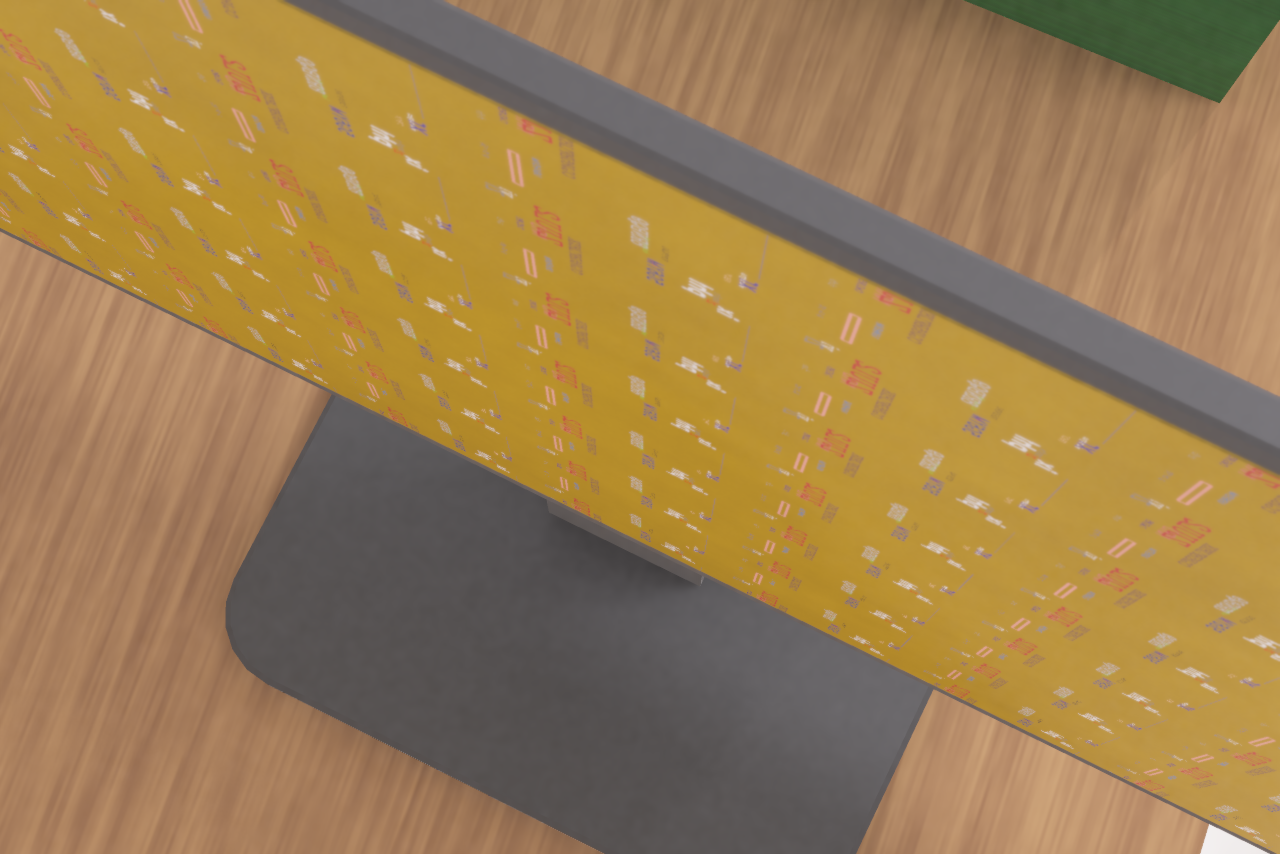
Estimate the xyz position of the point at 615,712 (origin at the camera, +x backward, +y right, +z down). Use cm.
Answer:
(-81.0, -0.8, 9.2)

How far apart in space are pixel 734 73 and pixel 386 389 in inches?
9.61

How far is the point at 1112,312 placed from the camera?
846 millimetres

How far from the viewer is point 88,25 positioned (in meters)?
0.44

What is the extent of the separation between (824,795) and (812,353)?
1.357ft

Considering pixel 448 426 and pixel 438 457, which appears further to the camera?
pixel 438 457

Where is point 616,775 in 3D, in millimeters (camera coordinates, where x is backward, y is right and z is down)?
(-806, -8, 112)

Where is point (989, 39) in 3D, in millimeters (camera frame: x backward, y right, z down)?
(-865, 120, -133)

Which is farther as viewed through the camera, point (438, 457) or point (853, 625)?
point (438, 457)

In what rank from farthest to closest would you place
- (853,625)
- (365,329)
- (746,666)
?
(746,666)
(853,625)
(365,329)

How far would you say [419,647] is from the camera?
2.670 ft

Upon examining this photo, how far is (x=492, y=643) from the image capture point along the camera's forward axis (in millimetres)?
814

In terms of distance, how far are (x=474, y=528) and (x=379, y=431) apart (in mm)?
45

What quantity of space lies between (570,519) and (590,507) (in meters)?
0.12

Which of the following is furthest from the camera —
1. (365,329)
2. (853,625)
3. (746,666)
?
(746,666)

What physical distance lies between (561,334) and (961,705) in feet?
1.20

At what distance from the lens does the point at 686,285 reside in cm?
41.1

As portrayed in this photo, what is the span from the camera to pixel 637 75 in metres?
0.86

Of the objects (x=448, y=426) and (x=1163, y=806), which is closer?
(x=448, y=426)

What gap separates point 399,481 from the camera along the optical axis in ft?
2.71

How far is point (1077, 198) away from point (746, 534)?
0.948 feet

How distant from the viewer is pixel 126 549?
2.723 feet

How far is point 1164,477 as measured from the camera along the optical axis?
1.255 ft
